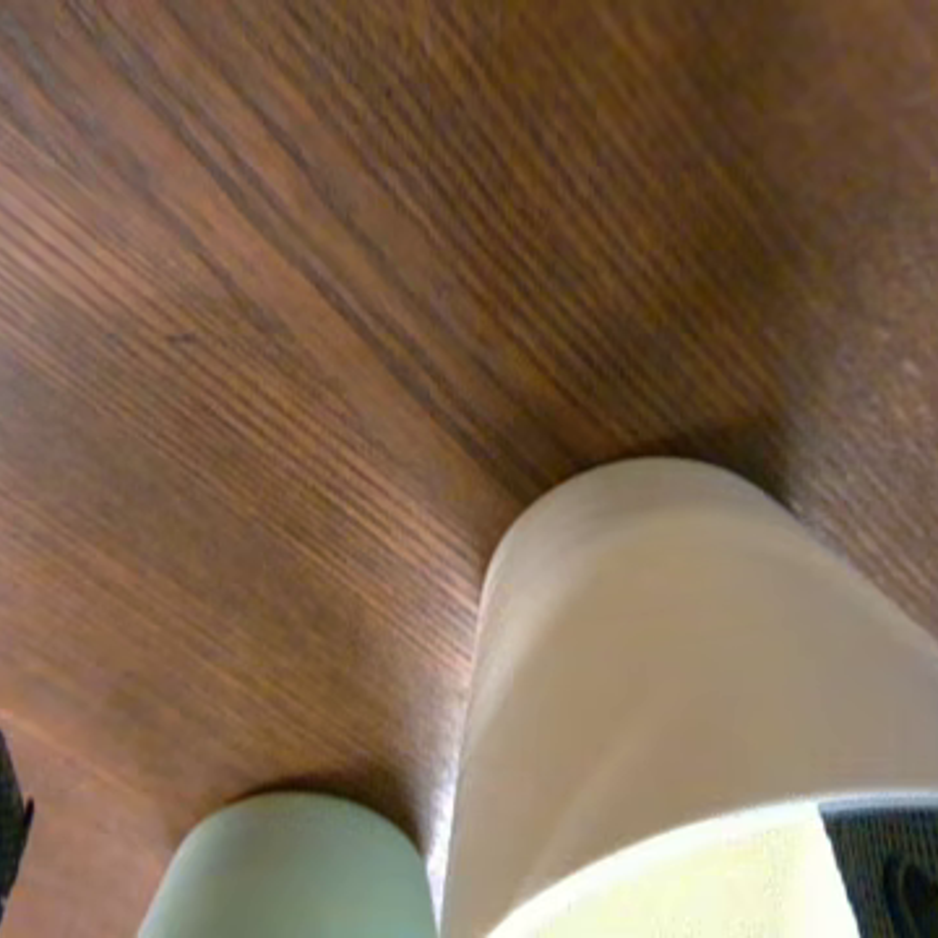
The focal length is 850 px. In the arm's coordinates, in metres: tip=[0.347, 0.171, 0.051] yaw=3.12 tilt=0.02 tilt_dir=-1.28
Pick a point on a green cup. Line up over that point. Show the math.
Green cup: pixel (293, 868)
Where the gripper would land: (431, 517)
Error right in the picture ≈ -0.026 m
Error up in the picture ≈ -0.067 m
Picture right, in the arm's axes = (cos(yaw), sin(yaw)) = (cos(3.12), sin(3.12)) = (-1.000, 0.022)
Picture up, in the arm's axes = (-sin(yaw), cos(yaw)) = (-0.022, -1.000)
Move = error right × picture right + error up × picture up = -0.026 × (-1.000, 0.022) + (-0.067) × (-0.022, -1.000) = (0.027, 0.066) m
New position = tip + move = (0.347, 0.171) + (0.027, 0.066) = (0.374, 0.237) m
Distance to move = √(0.027² + 0.066²) = 0.071 m
Lined up already (within 0.02 m)? 0.071 ≥ 0.02, so no
